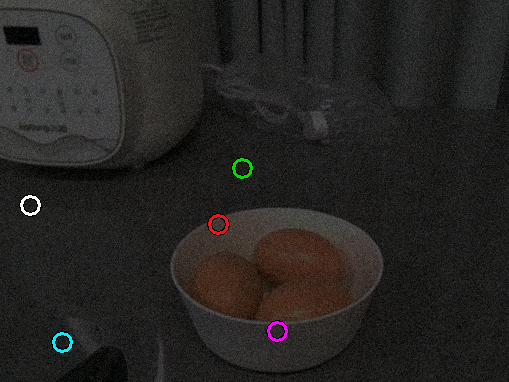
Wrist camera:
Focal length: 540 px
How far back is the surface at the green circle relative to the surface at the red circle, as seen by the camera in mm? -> The surface at the green circle is farther by 198 millimeters.
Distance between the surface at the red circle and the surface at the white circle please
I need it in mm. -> approx 215 millimeters
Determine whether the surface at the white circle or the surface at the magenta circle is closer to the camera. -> The surface at the magenta circle sits closer.
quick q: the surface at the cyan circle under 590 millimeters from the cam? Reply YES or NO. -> YES.
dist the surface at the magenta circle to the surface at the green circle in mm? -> 296 millimeters
